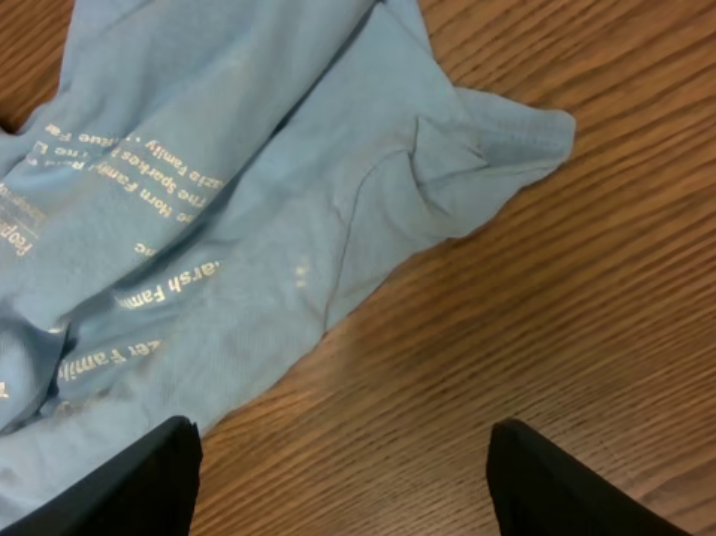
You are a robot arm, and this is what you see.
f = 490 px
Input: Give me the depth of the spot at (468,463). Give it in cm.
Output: The depth is 20.9 cm.
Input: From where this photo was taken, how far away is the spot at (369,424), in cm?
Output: Its depth is about 21.2 cm.
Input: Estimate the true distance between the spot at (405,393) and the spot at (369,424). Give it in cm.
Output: About 2.1 cm apart.
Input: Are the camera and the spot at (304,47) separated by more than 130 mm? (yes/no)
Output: yes
